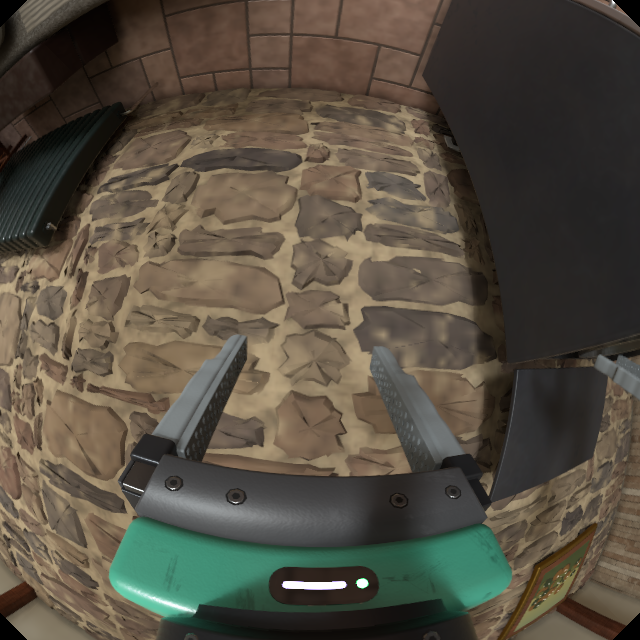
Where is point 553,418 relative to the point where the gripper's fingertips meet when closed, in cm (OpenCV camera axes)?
(50.3, 18.8, 20.3)

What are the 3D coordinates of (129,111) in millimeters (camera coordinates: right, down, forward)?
(-747, -818, 591)

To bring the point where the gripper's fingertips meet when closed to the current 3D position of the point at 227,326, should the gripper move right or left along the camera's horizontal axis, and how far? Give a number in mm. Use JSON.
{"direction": "left", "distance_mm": 185}

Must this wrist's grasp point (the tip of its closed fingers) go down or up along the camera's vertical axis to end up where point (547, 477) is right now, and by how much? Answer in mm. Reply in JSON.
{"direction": "down", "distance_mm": 343}

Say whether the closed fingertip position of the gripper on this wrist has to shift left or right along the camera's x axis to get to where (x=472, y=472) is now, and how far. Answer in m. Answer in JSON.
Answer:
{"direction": "right", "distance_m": 0.056}

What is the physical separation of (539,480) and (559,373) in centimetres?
24.8

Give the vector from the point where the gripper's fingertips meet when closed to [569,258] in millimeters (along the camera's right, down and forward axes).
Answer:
(357, -108, 73)

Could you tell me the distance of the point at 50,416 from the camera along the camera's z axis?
40.6 centimetres

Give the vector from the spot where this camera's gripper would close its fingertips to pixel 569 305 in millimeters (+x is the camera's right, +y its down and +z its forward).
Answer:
(351, -41, 77)

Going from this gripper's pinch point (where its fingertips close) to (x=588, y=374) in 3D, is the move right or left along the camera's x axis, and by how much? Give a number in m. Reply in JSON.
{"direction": "right", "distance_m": 0.667}

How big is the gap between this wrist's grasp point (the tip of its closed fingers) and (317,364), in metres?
0.364

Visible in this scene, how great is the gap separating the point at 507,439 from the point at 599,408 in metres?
0.424

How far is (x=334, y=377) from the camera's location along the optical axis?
1.722 ft

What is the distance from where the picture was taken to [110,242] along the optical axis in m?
0.539

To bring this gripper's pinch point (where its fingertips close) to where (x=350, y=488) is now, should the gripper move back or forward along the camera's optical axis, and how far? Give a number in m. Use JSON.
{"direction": "back", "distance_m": 0.114}

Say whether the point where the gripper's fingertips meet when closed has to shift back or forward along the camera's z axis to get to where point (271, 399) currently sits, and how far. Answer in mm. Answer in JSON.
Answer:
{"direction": "forward", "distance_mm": 339}

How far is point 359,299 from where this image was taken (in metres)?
0.576

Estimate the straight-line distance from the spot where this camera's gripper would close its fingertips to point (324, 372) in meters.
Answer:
0.370

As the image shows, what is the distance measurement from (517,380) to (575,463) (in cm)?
41.2

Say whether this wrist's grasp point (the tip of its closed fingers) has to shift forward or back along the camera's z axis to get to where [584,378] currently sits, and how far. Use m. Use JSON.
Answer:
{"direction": "forward", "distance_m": 0.219}
